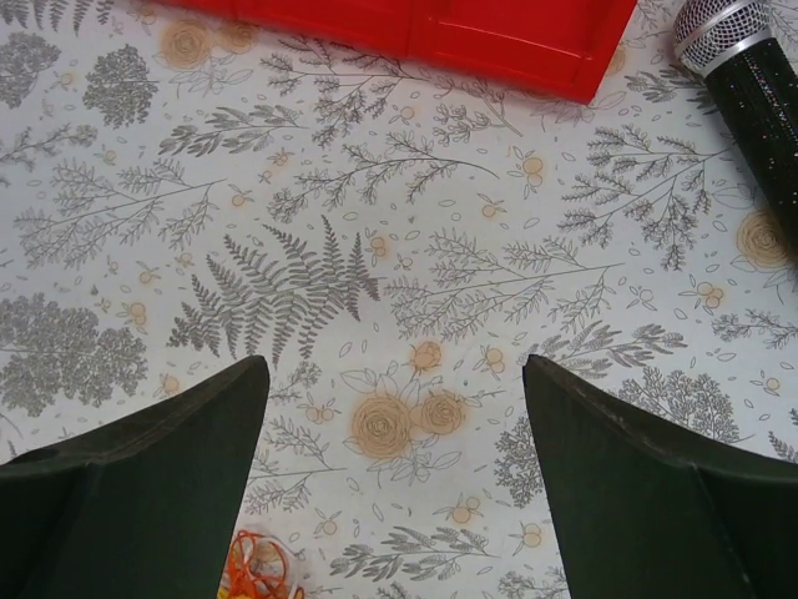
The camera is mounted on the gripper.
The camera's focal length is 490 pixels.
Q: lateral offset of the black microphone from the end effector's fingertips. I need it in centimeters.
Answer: Right: 19.0 cm
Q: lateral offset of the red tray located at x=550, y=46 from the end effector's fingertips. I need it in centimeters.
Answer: Right: 9.0 cm
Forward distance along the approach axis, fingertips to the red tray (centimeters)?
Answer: Approximately 22.3 cm
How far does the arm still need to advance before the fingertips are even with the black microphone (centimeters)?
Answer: Approximately 21.6 cm
